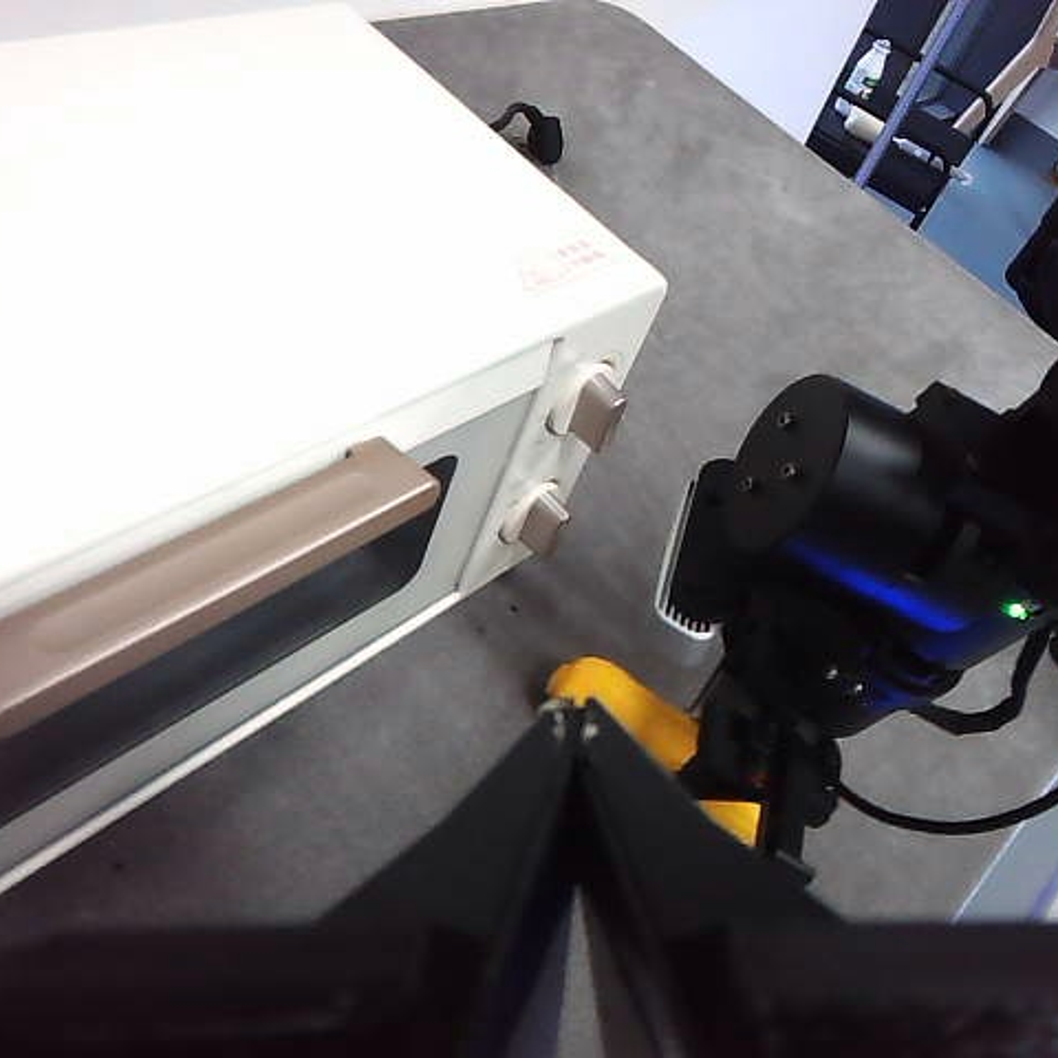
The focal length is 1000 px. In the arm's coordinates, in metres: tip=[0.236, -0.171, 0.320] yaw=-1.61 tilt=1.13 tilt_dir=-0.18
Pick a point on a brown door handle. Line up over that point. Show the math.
Brown door handle: pixel (16, 666)
Spot straight below the gripper: (434, 1035)
Gap right in the picture ≈ -0.102 m
Gap up in the picture ≈ 0.073 m
Picture right, in the arm's axes = (cos(yaw), sin(yaw)) = (cos(-1.61), sin(-1.61)) = (-0.039, -0.999)
Picture up, in the arm's axes = (-sin(yaw), cos(yaw)) = (0.999, -0.039)
Move = gap right * picture right + gap up * picture up = -0.102 * (-0.039, -0.999) + 0.073 * (0.999, -0.039) = (0.077, 0.099) m
Goal = tip + move = (0.236, -0.171) + (0.077, 0.099) = (0.313, -0.072) m
Distance to move = sqrt(0.077^2 + 0.099^2) = 0.125 m
Lined up already (within 0.02 m)? 0.125 >= 0.02, so no
